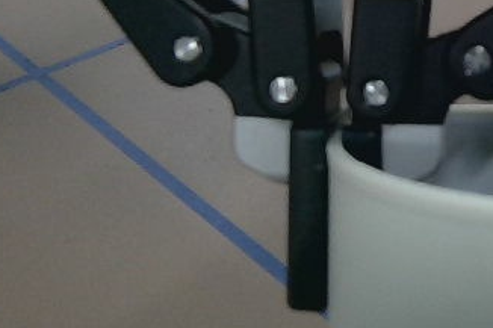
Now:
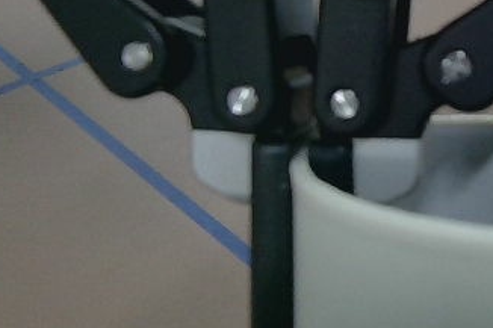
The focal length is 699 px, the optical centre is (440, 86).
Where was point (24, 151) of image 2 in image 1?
[32, 147]
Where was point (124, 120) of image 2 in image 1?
[130, 116]
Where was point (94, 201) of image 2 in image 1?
[101, 196]
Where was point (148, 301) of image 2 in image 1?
[156, 295]
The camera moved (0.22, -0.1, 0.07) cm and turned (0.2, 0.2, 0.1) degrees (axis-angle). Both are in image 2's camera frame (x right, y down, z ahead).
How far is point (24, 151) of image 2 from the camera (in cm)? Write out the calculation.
Same point in image 1: (32, 147)
Lens distortion: small
With the camera's turn undone = (32, 147) rotated by (-0.2, -0.2, -0.1) degrees = (29, 150)
Parallax in x = 29 - 24 = 5 px, too small to triangulate
Depth ≈ 48.1 cm
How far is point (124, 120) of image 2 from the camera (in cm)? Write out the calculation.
Same point in image 1: (130, 116)
Lens distortion: small
With the camera's turn undone = (130, 116) rotated by (-0.2, -0.2, -0.1) degrees = (127, 119)
Parallax in x = 127 - 124 = 3 px, too small to triangulate
Depth ≈ 51.7 cm
